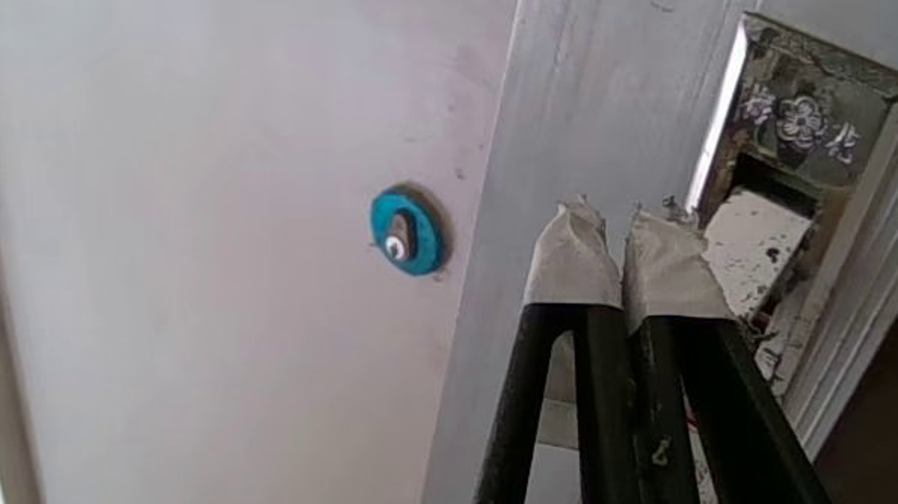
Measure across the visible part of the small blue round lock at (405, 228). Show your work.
Real size ~ 5.0 cm
Endpoints: (385, 192), (429, 271)
Size in the image = sqrt((429 - 385)**2 + (271 - 192)**2) = 90 px
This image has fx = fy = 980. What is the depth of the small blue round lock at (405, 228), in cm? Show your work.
Depth = focal length * real size / size in the image = 980 * 5.0 / 90 = 54.4 cm
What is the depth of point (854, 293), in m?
0.164
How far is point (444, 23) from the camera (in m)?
0.470
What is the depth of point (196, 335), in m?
0.727
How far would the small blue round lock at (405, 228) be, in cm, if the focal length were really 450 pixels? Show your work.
Depth = focal length * real size / size in the image = 450 * 5.0 / 90 = 25.0 cm
